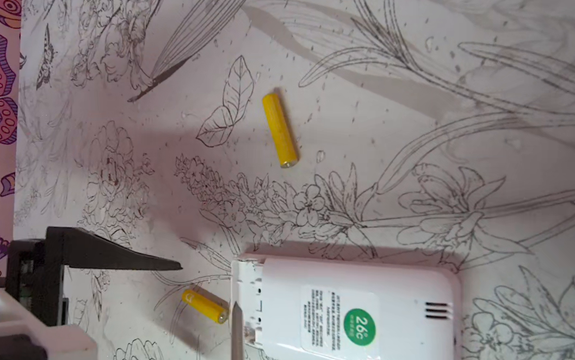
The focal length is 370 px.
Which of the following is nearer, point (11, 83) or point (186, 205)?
point (186, 205)

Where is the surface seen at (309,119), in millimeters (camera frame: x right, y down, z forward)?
(11, -31, 217)

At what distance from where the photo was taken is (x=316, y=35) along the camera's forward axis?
219 millimetres

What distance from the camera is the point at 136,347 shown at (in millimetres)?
316

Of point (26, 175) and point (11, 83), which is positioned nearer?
point (26, 175)

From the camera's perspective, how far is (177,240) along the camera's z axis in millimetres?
287

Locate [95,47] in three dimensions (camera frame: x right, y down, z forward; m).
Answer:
(-0.216, -0.138, 0.400)

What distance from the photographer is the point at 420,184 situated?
7.00 inches

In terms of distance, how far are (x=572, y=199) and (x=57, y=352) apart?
194mm

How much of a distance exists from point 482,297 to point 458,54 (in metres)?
0.095

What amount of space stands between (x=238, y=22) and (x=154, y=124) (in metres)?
0.114

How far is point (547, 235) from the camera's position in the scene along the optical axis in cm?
14.9

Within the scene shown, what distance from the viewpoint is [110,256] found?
21.0 centimetres

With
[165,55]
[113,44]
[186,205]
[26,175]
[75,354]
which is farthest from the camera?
[26,175]

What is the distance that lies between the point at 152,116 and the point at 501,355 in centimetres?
29.0

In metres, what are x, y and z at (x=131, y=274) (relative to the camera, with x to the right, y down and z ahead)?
(-0.150, 0.084, 0.328)

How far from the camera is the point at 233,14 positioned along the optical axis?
0.263 meters

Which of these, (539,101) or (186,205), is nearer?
(539,101)

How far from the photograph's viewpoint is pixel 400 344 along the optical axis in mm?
160

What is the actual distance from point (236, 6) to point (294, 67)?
7.1 cm

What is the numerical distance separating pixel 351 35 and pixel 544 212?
0.383 feet

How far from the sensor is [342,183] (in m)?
0.202

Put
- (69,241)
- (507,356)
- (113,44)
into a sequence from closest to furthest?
(507,356)
(69,241)
(113,44)
